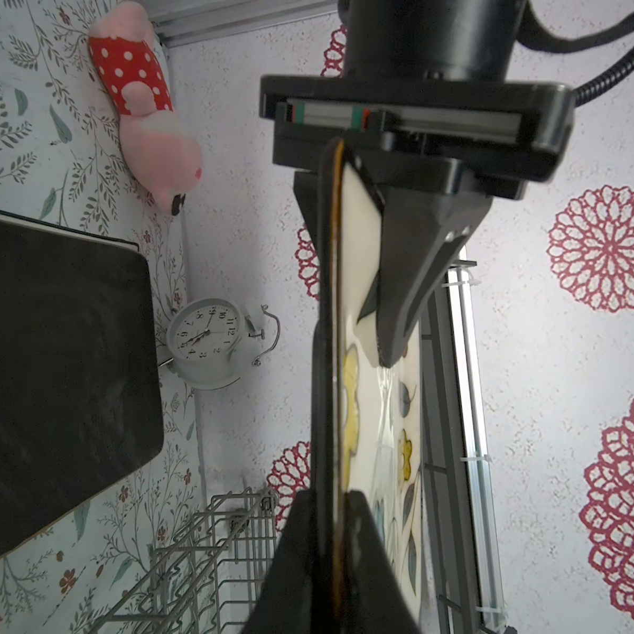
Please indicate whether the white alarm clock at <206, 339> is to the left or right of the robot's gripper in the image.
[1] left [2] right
1
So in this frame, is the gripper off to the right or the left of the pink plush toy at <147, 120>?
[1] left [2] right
2
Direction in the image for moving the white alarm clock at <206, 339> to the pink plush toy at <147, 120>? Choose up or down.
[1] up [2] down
1
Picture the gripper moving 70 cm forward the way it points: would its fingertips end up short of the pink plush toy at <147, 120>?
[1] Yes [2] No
2
